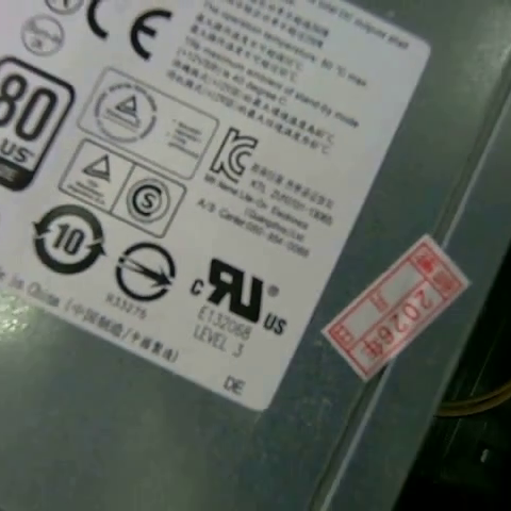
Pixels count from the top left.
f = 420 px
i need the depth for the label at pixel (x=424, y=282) About 43 mm from the camera.
